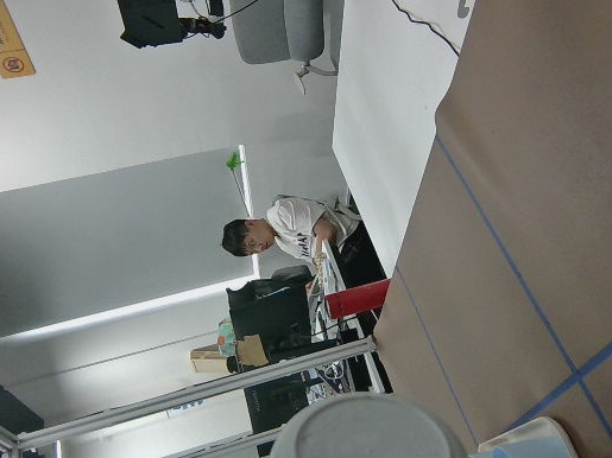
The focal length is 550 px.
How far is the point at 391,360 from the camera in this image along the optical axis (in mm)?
1371

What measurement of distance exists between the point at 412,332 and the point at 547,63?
28.55 inches

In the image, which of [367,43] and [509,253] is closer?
[509,253]

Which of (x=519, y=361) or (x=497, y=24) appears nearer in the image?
(x=497, y=24)

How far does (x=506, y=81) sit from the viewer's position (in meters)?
0.626

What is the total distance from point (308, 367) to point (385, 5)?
0.892 metres

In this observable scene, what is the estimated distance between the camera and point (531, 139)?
23.79 inches

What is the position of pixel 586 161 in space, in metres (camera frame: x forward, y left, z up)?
(0.528, -0.276, 0.066)

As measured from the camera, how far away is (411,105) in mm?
1147

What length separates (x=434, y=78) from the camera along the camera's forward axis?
1.023m

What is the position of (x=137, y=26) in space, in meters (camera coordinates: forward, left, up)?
(1.206, 0.367, 0.442)

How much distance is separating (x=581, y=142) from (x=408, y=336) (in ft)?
2.452

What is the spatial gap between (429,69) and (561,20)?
526 mm

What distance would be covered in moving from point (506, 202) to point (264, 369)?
35.66 inches

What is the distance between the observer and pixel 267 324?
2254 mm

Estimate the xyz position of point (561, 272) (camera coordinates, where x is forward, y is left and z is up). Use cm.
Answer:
(61.1, -28.9, -4.9)

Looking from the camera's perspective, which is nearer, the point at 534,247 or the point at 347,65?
the point at 534,247

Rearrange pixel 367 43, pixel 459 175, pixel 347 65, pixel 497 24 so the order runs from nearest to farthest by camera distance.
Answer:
pixel 497 24 < pixel 459 175 < pixel 367 43 < pixel 347 65

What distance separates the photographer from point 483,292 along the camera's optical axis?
80.8 centimetres

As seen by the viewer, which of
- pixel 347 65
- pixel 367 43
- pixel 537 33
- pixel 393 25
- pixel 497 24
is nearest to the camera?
pixel 537 33

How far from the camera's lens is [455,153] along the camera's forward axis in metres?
0.787

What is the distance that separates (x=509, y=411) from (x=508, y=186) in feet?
1.177

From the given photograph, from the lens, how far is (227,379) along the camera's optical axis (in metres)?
1.407
